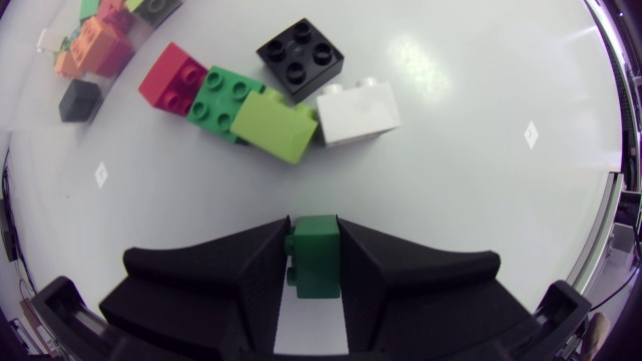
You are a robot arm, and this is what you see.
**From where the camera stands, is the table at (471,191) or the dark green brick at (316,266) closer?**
The dark green brick

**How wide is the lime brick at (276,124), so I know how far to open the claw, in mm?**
20 mm

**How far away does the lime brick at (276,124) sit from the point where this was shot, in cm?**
8.8 cm

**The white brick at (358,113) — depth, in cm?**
8.7 cm

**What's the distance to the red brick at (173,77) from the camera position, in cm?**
9.0 cm

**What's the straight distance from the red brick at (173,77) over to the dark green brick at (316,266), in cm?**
11.0 cm

